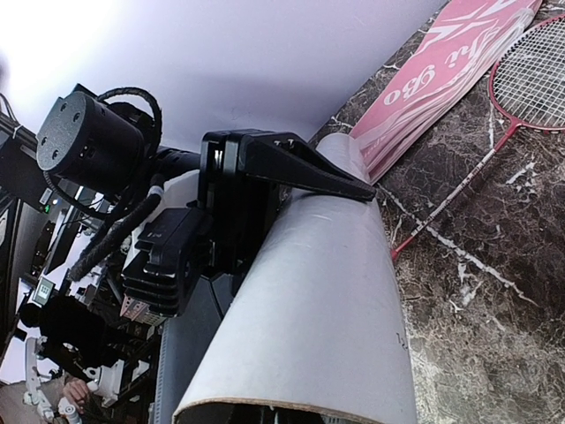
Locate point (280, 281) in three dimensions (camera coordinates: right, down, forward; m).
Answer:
(0.002, 0.022, 0.093)

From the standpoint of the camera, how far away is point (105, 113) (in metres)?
0.168

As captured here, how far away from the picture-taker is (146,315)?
0.754 m

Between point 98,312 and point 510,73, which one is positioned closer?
point 510,73

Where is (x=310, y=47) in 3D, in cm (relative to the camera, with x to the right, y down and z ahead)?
(7.6, -34.6, 56.7)

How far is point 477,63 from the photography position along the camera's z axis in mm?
334

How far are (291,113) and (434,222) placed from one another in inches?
17.23

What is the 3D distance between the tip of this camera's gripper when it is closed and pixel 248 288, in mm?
29

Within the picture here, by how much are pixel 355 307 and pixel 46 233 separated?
19.188ft

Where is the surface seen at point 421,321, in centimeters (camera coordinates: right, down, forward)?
(14.5, 10.7, 26.1)

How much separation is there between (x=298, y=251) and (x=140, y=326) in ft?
11.617

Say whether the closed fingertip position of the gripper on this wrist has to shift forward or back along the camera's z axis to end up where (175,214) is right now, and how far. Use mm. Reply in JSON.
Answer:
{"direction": "forward", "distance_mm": 45}

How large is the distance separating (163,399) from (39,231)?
17.251 feet

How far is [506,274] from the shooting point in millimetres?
212

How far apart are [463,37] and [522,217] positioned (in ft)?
1.161

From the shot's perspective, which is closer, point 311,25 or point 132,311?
point 311,25

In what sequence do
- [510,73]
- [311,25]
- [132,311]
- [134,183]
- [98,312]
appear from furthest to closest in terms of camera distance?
1. [98,312]
2. [132,311]
3. [311,25]
4. [510,73]
5. [134,183]

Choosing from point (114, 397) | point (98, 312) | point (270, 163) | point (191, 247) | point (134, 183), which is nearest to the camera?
point (114, 397)

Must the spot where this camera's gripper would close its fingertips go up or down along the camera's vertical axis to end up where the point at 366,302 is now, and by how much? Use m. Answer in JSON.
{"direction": "up", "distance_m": 0.025}

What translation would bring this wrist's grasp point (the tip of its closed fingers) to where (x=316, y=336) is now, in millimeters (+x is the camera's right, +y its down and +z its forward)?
(10, -22, -26)

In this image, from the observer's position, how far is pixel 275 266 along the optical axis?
0.340 feet

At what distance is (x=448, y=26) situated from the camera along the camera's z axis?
42.3cm

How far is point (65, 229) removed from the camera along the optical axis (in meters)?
0.789

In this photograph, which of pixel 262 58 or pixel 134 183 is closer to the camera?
pixel 134 183

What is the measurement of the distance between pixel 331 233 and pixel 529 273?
0.215 metres

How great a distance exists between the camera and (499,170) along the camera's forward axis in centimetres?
26.2

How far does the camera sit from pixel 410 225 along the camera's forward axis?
1.091 ft
